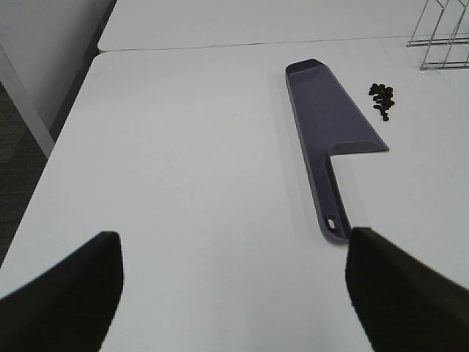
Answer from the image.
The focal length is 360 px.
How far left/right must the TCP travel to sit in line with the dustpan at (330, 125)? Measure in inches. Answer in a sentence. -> The left-right offset of the dustpan at (330, 125) with respect to the end effector is 5.7 inches to the right.
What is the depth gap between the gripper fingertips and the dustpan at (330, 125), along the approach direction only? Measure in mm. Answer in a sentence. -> Only counting the approach direction, the dustpan at (330, 125) is forward of the fingertip plane by 394 millimetres.
